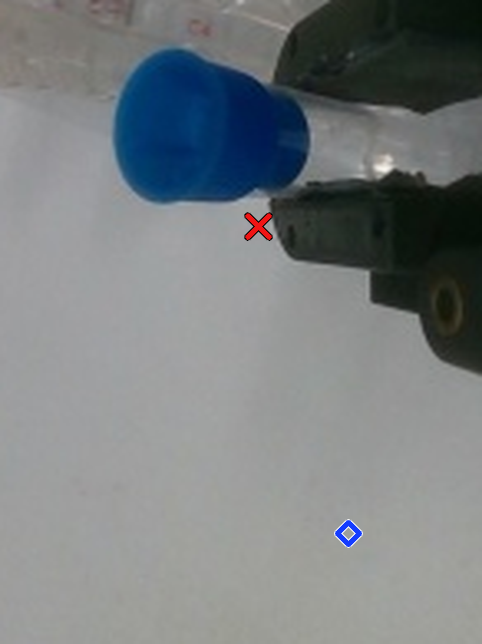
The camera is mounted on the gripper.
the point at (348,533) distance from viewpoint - 22.3 cm
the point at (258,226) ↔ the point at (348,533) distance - 9.6 cm
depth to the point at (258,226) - 22.1 cm
